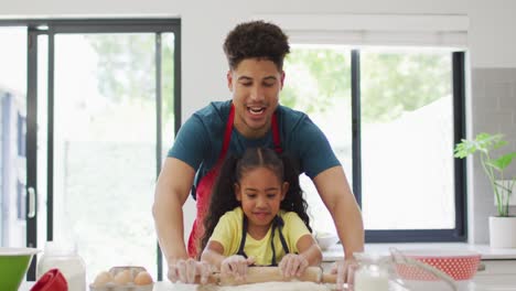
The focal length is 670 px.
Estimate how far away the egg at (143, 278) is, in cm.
136.3
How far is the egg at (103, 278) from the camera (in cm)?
134.4
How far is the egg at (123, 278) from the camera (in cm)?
135.5
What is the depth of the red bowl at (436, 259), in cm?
141.0
